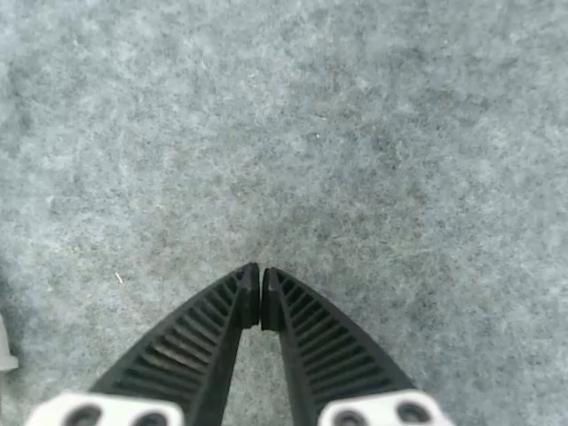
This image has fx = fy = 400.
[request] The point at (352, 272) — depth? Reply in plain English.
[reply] Looking through the camera, the point at (352, 272) is about 13.6 centimeters away.
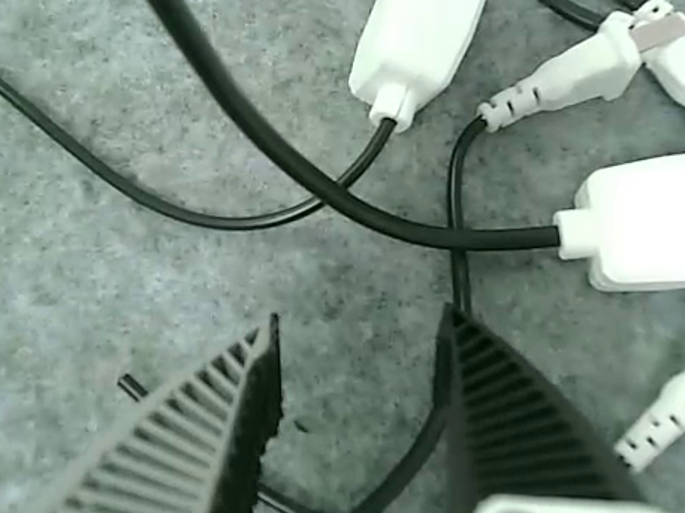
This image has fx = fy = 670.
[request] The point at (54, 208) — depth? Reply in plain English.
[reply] Looking through the camera, the point at (54, 208) is about 16.7 centimeters away.
